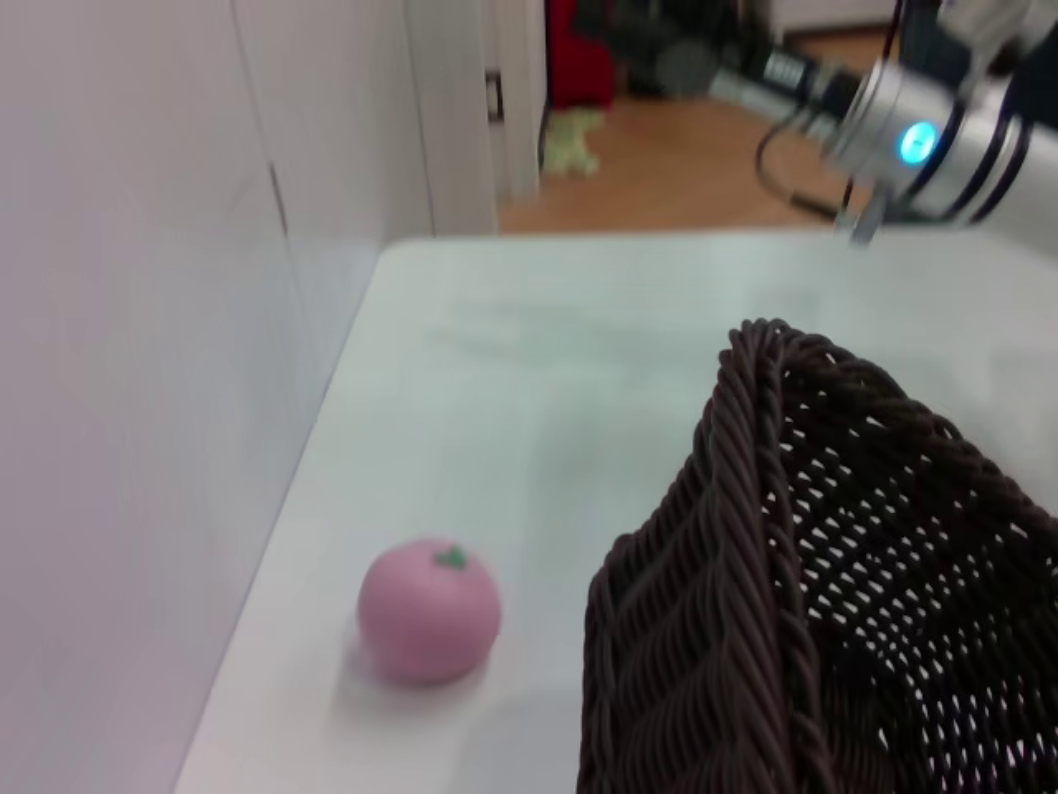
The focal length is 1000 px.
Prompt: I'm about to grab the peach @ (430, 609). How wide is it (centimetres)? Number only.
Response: 6.3

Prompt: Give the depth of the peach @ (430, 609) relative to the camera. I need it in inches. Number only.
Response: 17.0

